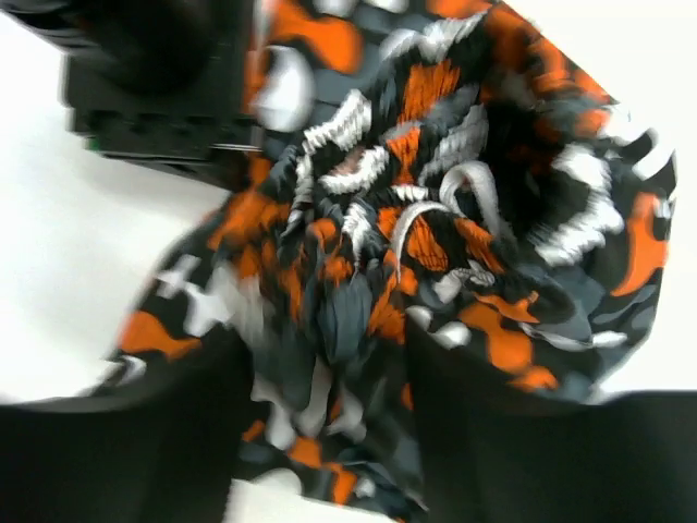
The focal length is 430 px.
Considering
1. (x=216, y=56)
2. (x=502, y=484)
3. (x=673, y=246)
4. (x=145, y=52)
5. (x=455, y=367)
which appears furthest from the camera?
(x=673, y=246)

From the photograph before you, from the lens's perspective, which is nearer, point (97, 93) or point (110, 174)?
point (97, 93)

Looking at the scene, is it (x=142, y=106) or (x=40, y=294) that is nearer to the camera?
(x=142, y=106)

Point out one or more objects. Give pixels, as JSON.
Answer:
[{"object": "shorts", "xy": [436, 185]}]

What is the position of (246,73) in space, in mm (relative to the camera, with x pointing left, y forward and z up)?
(39, 162, 74)

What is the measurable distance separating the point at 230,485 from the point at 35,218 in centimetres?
23.1

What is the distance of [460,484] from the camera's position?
0.252ft

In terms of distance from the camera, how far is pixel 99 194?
0.260m

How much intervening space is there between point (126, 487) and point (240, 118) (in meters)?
0.135

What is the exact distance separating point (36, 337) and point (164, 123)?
0.605 feet

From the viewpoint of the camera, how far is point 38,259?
0.851 feet

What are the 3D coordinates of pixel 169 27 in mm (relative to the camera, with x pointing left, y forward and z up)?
(57, 134, 76)

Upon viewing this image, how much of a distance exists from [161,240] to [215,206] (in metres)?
0.040

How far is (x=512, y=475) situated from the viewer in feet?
0.187

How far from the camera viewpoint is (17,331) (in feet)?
0.859

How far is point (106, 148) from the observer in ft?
0.575

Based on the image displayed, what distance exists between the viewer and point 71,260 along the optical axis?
262 mm

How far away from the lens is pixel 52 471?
51 mm
